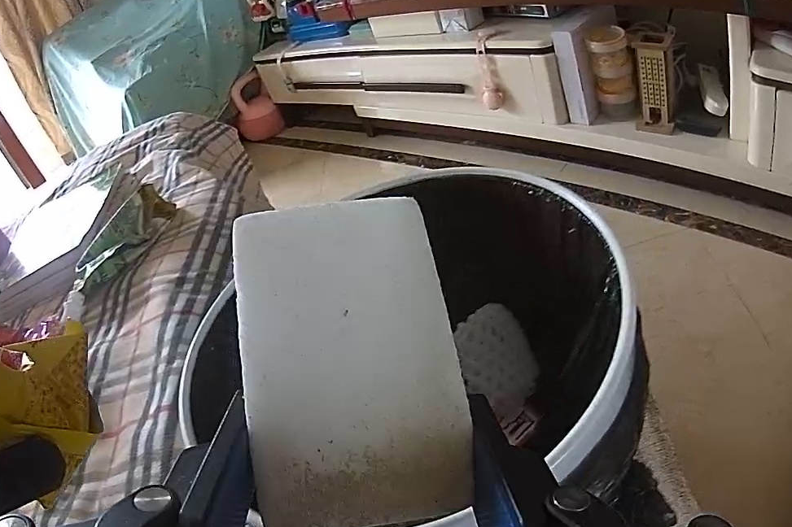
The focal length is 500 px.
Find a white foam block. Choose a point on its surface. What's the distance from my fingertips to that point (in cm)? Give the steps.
Where the fingertips would meet: at (359, 413), depth ≈ 12.9 cm
White foam block: at (352, 385), depth ≈ 10.3 cm
Ahead = object depth - fingertip depth = 10.3 - 12.9 = -2.6 cm
Right of the fingertips ≈ -0.2 cm
Down from the fingertips ≈ -1.3 cm
Distance = √(ahead² + right² + down²) = √((-2.6)² + (-0.2)² + (-1.3)²) = 2.9 cm
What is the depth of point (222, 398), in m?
0.227
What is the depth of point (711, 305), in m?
0.664
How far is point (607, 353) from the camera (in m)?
0.177
